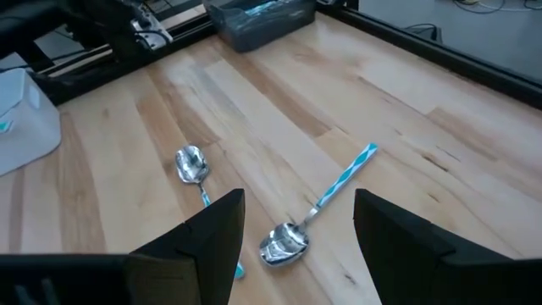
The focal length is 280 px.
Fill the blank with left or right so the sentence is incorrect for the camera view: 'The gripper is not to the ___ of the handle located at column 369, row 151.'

Left.

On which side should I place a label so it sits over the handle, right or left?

Right.

